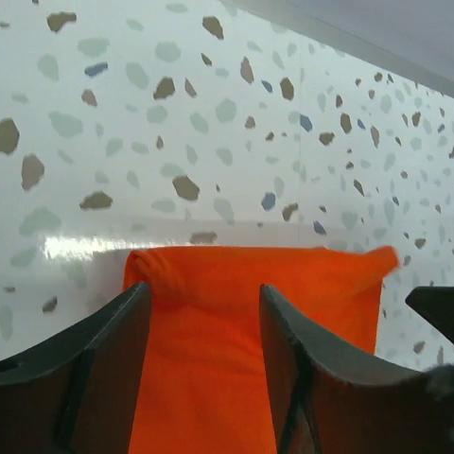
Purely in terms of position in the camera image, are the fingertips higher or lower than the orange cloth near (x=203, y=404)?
Higher.
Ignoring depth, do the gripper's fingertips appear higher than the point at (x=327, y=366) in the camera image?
Yes.
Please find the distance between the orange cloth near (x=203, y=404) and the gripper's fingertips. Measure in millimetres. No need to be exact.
134 millimeters.
